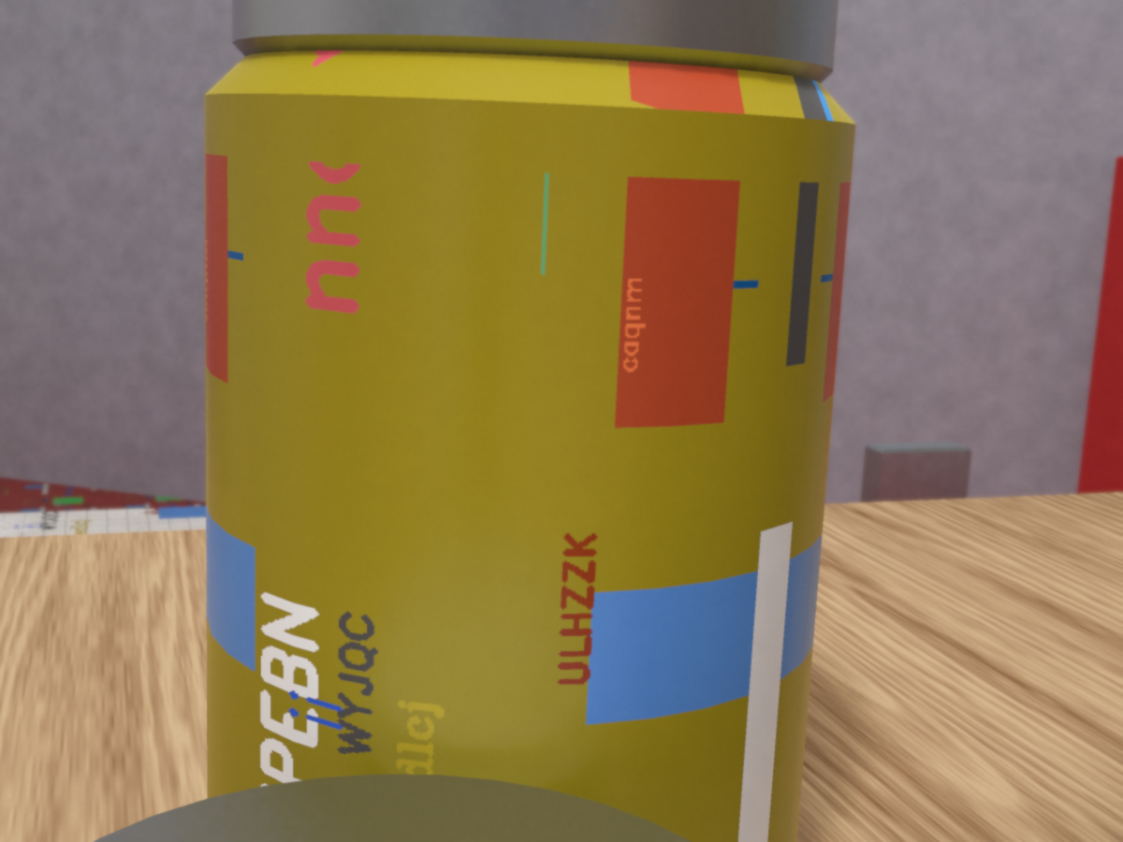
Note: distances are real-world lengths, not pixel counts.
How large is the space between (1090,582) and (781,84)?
24.9 centimetres

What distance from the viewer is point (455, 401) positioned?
161 mm

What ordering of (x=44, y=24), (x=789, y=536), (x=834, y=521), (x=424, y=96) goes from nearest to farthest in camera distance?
(x=424, y=96) < (x=789, y=536) < (x=834, y=521) < (x=44, y=24)

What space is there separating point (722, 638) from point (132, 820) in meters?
0.107

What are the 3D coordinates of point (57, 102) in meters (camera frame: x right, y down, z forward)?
(-1.297, -0.820, 3.628)

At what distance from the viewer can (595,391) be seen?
6.35 inches

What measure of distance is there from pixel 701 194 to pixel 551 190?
1.8 cm

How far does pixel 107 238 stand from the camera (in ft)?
11.995

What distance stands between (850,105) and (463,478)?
10.095 feet

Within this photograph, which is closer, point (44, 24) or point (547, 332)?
point (547, 332)

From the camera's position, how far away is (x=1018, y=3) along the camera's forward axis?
9.712 feet

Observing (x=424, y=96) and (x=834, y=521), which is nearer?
(x=424, y=96)

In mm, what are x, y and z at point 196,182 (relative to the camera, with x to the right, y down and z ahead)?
(-920, -601, 3558)

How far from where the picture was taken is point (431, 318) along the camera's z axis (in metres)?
0.160

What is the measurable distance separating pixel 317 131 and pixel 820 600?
22.4 centimetres

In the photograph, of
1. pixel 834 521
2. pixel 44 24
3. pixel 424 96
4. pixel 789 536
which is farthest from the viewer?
pixel 44 24

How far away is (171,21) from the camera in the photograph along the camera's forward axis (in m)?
3.501

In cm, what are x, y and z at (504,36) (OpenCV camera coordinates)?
(-0.6, -4.3, 15.6)

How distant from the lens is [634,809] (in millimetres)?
174

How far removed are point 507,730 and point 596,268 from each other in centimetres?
5.6

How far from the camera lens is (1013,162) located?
3017mm

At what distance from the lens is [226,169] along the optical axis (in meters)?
0.175

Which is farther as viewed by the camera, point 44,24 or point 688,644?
point 44,24
